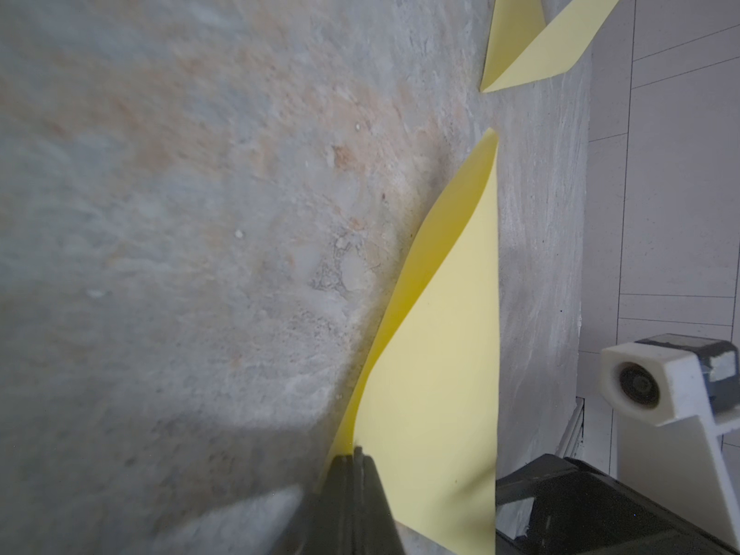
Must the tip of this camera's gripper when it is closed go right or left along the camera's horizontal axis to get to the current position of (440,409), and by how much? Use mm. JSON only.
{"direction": "right", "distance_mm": 31}

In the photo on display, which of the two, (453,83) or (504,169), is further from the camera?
(504,169)

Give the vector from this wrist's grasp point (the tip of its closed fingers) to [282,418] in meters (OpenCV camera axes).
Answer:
(-0.018, -0.020, -0.017)

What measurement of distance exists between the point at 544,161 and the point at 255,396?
292mm

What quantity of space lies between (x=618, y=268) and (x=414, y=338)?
1.908 feet

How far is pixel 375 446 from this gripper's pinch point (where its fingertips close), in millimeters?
7

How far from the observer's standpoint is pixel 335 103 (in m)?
0.089

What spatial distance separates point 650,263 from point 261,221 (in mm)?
641

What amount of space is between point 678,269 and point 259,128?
0.648 metres

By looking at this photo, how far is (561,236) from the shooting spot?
358 mm

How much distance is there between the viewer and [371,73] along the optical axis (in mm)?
100

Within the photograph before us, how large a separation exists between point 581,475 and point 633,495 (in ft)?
0.078

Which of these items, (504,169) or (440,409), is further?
(504,169)

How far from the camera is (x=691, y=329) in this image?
19.15 inches

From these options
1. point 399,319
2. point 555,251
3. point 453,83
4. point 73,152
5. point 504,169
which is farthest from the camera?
point 555,251

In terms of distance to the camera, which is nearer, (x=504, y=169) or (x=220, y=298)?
(x=220, y=298)

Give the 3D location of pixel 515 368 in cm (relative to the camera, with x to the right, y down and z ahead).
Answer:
(11.0, 6.6, 23.9)

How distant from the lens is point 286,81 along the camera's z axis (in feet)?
0.250

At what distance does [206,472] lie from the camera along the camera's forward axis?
0.063m

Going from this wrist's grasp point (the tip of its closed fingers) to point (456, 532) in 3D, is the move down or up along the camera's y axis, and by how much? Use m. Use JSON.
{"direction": "down", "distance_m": 0.050}

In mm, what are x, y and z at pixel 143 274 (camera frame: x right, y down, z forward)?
(-41, 0, 54)

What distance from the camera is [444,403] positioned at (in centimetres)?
12.2

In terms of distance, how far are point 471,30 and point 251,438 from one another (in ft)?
0.605

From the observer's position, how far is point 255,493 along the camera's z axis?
7.1 centimetres

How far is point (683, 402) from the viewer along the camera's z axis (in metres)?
0.136

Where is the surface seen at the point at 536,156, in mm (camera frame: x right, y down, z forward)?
(130, -89, 251)

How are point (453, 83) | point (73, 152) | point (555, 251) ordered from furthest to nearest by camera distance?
point (555, 251) > point (453, 83) > point (73, 152)
